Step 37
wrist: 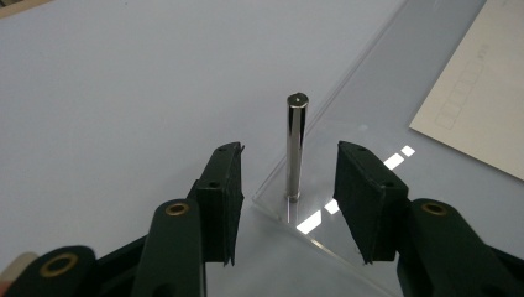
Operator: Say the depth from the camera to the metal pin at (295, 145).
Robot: 8.1 cm
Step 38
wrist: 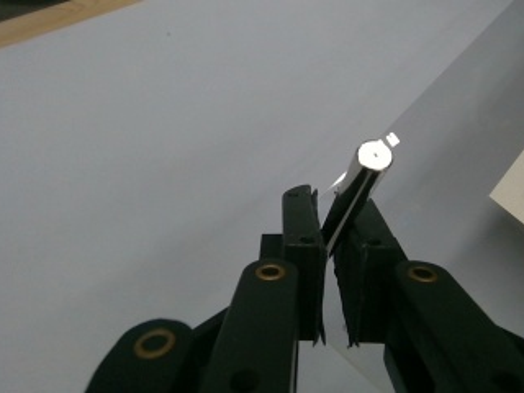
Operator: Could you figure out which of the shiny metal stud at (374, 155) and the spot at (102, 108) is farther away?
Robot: the spot at (102, 108)
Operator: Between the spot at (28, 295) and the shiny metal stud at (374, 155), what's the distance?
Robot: 18.2 cm
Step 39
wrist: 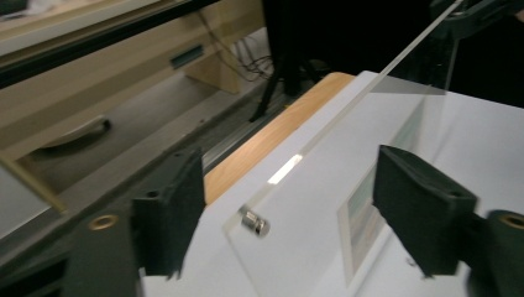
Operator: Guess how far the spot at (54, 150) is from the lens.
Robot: 158.3 cm
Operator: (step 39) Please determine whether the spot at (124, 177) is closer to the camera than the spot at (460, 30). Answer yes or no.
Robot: no
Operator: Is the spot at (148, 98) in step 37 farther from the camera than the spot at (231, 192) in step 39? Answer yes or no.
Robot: no
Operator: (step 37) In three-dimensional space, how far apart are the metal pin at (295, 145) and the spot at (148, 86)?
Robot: 14.8 cm
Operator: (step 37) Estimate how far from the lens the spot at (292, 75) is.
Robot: 18.3 cm
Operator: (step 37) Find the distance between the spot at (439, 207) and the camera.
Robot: 6.8 cm
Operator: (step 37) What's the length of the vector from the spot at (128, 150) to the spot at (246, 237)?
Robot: 9.0 cm
